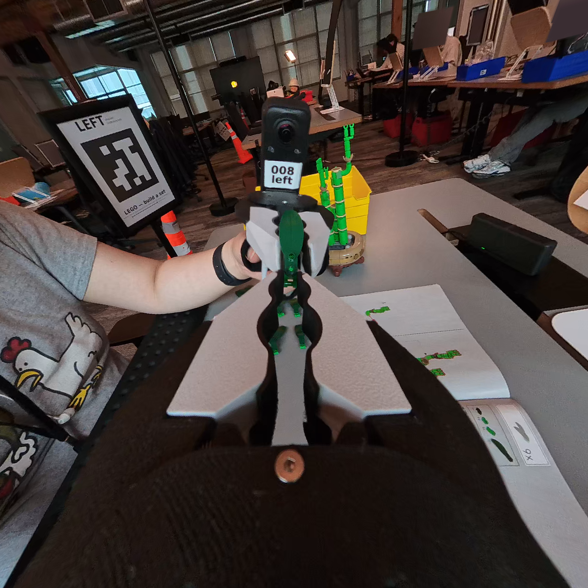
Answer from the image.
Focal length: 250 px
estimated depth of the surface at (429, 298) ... 40 cm
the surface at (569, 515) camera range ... 20 cm
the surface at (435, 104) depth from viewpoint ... 323 cm
